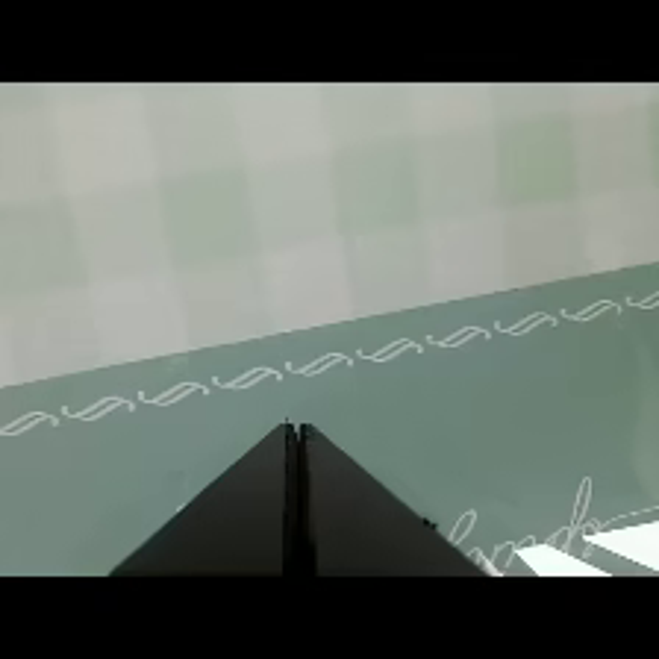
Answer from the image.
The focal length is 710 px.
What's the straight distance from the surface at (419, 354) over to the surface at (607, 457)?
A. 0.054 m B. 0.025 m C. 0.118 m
C.
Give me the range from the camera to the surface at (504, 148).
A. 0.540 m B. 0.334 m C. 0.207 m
B.
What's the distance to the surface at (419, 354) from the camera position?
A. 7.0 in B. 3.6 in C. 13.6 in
C.
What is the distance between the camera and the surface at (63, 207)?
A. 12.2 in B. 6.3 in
A.
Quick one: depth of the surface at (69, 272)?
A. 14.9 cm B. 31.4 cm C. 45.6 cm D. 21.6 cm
B.
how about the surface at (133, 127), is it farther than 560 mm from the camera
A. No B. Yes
A.
